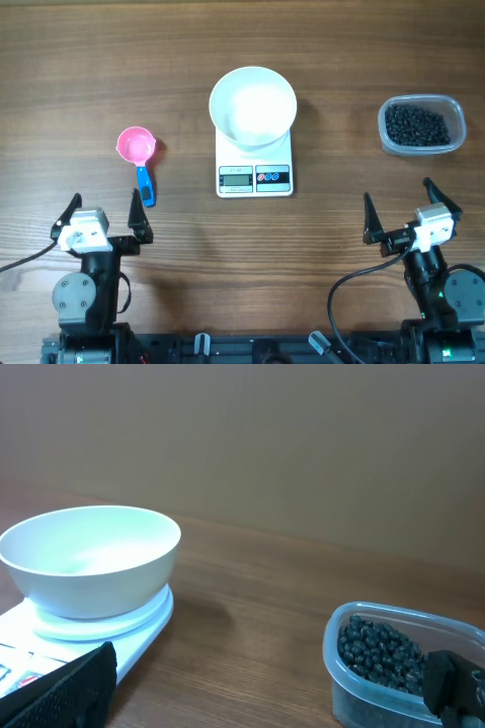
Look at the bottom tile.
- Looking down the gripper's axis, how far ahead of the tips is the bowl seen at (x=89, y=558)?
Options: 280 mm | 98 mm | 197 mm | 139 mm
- 280 mm
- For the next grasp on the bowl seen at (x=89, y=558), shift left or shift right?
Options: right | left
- left
